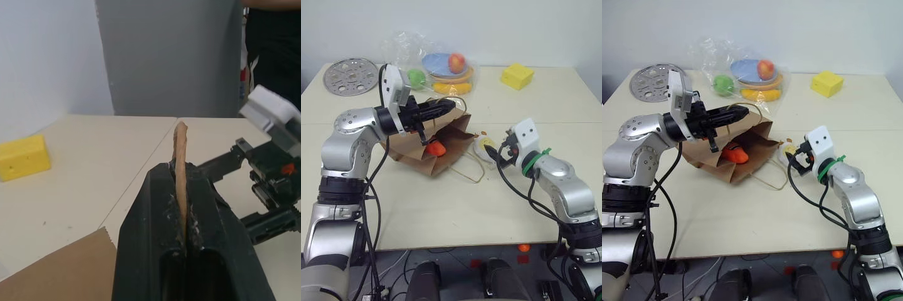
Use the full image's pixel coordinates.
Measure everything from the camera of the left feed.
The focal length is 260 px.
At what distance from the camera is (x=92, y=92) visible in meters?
0.957

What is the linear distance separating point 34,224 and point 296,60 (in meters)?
0.939

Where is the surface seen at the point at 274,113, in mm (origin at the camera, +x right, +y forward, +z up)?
(82, 170, 25)

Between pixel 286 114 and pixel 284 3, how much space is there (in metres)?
0.881

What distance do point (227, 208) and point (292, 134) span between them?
0.138 metres

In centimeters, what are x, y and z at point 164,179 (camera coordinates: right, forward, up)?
(0.4, 7.5, -0.8)

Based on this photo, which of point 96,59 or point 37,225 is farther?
point 96,59

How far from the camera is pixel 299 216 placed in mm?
200

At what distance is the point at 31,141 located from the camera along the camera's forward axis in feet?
1.842

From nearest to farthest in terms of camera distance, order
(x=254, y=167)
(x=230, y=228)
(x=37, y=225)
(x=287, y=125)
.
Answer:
(x=230, y=228), (x=287, y=125), (x=254, y=167), (x=37, y=225)

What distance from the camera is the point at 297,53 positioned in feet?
2.892

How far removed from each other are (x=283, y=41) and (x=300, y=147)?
33.66 inches

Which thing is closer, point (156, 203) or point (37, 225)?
point (156, 203)

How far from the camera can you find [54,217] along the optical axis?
41.4cm

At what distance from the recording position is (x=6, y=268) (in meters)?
0.335

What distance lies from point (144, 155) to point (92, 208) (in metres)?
0.175

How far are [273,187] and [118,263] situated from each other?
0.619 feet

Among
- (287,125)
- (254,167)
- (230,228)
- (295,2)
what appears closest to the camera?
(230,228)

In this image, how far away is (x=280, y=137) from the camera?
18.5 centimetres

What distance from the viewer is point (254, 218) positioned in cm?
20.0

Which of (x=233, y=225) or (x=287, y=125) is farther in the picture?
(x=287, y=125)

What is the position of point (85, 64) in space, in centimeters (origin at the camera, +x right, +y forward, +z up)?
(-22.4, 90.5, 29.8)

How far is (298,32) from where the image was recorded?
2.846 ft
